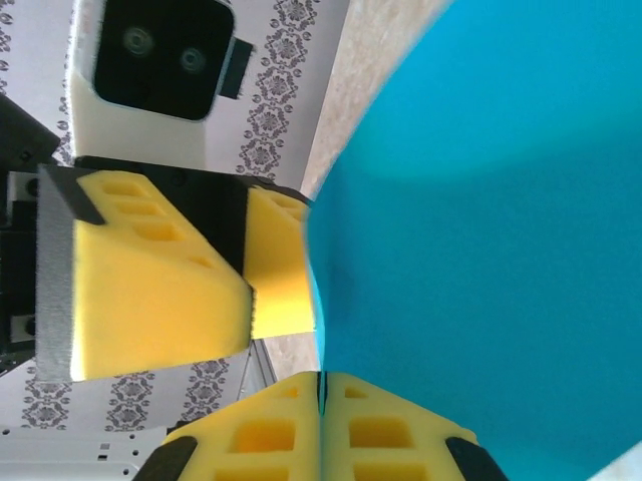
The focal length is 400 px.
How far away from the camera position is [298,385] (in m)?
0.082

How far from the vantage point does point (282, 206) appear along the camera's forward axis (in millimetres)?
141

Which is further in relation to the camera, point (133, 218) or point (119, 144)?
point (119, 144)

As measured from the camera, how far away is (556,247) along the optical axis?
0.124 m

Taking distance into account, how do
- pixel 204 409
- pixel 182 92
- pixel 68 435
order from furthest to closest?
pixel 204 409 → pixel 68 435 → pixel 182 92

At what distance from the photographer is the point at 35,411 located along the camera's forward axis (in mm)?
685

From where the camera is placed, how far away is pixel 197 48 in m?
0.137

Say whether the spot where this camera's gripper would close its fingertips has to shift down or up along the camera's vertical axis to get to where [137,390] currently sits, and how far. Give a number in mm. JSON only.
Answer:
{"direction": "down", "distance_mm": 238}

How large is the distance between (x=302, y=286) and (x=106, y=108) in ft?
0.293

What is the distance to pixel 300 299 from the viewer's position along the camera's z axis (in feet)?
0.415

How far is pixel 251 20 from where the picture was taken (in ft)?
2.029

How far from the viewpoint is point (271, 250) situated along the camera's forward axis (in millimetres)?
135

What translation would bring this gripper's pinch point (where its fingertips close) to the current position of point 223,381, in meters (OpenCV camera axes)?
(-0.196, 0.237, 0.691)

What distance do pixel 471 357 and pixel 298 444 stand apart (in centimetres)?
7.6

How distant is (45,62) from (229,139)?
272 millimetres

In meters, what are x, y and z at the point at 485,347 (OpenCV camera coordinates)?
(0.050, 0.031, 0.120)

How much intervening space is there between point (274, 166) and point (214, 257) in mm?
622

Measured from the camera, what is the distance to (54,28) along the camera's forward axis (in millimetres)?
547

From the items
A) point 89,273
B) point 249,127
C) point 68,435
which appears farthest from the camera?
point 249,127

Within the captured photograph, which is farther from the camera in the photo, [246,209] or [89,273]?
[246,209]

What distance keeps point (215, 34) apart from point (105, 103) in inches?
1.75

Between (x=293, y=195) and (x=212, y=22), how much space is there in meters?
0.066

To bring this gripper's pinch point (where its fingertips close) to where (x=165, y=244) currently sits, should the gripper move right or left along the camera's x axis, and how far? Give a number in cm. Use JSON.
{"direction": "left", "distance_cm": 3.5}

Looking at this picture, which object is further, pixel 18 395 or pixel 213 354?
pixel 18 395

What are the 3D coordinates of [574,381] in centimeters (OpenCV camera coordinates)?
(7.8, 4.2, 12.0)

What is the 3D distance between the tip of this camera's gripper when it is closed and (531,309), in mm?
73

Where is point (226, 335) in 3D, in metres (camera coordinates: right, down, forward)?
(-0.020, 0.019, 0.081)
